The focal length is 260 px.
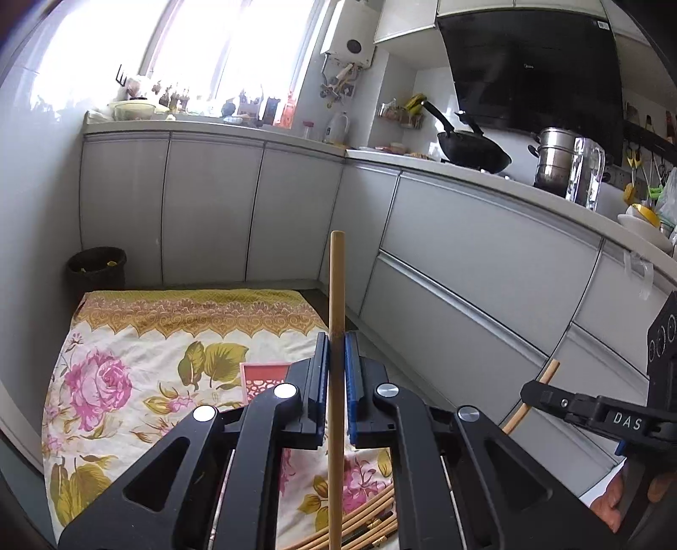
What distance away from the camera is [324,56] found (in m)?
1.268

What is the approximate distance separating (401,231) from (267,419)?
0.905m

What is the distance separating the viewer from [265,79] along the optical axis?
4.257 feet

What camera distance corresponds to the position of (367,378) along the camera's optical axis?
8.8cm

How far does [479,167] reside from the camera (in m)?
0.848

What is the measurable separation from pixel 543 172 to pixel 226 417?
3.273 ft

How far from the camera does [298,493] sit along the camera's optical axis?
9.52 inches

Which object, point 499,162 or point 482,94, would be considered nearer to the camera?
point 499,162

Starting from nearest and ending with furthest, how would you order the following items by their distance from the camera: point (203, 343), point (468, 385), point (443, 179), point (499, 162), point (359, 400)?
point (359, 400) → point (203, 343) → point (468, 385) → point (443, 179) → point (499, 162)

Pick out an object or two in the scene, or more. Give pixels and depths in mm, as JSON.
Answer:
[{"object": "light chopstick", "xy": [336, 297], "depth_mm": 133}]

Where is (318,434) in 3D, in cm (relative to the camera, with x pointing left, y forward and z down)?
(0.6, 6.5, 4.5)

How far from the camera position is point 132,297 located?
0.483 meters

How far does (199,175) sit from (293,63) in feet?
3.850

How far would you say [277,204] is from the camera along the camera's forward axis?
1.111 metres

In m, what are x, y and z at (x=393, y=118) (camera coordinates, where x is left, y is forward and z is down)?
(-0.331, 1.352, -0.961)

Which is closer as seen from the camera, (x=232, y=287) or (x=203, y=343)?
(x=203, y=343)

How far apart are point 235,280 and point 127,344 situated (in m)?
0.818

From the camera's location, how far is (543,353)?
0.492 meters
